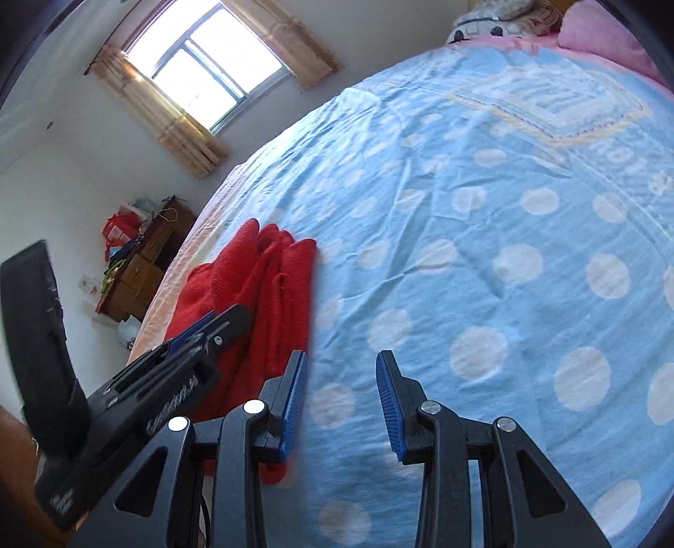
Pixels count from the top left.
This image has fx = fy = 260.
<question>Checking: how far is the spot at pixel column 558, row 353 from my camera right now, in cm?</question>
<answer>7.9 cm</answer>
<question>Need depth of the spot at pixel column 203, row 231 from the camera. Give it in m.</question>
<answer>0.620 m</answer>
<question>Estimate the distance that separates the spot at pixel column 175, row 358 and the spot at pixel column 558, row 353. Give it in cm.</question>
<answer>17.4 cm</answer>
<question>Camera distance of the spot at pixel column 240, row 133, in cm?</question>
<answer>164.3 cm</answer>
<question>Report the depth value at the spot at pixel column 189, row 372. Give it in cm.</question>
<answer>10.0 cm</answer>
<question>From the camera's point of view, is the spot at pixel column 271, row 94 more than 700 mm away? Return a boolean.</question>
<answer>true</answer>
